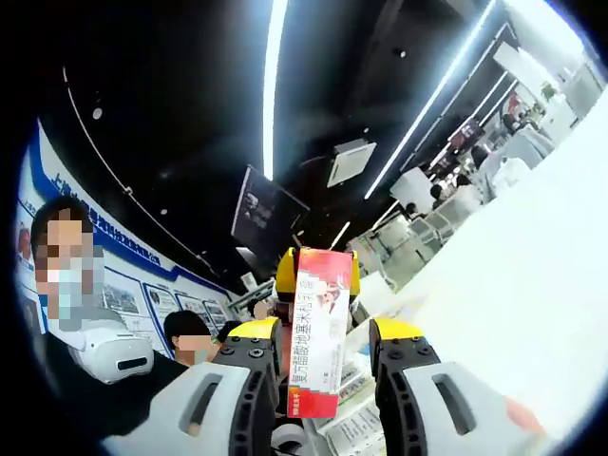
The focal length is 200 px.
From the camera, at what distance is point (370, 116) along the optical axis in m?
2.90

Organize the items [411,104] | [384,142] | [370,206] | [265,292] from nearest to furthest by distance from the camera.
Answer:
[411,104]
[384,142]
[265,292]
[370,206]

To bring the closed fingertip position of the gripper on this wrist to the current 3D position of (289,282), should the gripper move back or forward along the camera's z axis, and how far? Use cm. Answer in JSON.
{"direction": "forward", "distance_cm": 5.1}

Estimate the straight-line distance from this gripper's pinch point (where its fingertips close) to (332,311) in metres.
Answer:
0.01

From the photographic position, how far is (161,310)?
1.48m

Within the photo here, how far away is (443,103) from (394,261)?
4210 mm

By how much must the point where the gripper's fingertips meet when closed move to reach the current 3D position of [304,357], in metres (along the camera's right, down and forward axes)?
(-0.027, 0.039, 0.000)

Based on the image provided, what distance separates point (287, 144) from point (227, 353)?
288.2 centimetres

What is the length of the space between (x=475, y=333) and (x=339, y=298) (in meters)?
0.23

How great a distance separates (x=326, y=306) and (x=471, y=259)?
19.96 inches

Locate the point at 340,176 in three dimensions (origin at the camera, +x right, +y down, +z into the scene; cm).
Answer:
(28.8, -108.9, 385.4)

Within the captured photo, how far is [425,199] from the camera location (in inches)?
188.19

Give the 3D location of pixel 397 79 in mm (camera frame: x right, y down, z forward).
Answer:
(1120, -2385, 2338)

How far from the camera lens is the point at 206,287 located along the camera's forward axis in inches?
137.20

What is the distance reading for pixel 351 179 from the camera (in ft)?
14.21

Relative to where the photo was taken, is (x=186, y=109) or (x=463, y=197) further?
(x=463, y=197)

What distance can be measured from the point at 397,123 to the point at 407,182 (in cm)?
206.9

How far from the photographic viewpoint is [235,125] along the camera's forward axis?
185.5cm

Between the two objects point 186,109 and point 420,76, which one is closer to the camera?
point 186,109

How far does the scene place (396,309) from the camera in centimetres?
51.3

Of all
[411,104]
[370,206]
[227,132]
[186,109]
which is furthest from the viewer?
[370,206]

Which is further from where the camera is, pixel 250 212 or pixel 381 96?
pixel 381 96

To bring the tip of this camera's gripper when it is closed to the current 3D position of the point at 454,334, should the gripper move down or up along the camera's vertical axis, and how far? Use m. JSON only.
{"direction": "down", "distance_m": 0.107}

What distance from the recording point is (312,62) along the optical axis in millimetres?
1613

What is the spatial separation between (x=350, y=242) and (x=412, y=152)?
3054 millimetres

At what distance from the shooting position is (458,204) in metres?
1.93

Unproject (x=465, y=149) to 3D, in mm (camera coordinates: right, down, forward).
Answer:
(2262, -1334, 2505)
